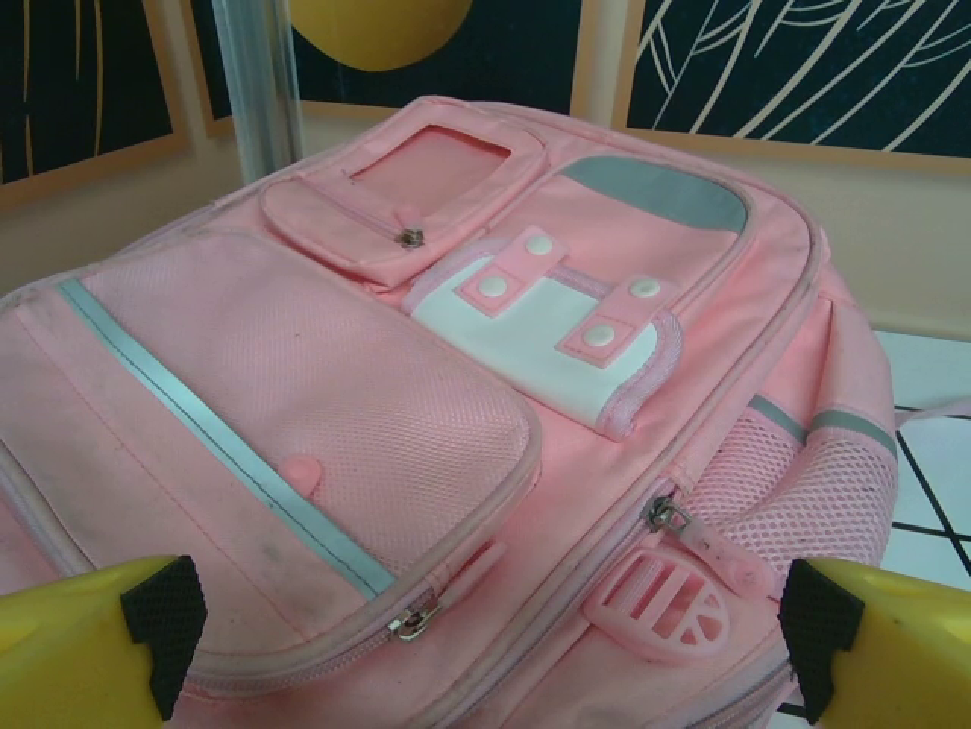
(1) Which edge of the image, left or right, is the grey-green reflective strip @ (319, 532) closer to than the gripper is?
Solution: left
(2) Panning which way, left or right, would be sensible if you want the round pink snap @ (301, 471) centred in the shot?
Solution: left
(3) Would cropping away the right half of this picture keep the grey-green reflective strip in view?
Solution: yes
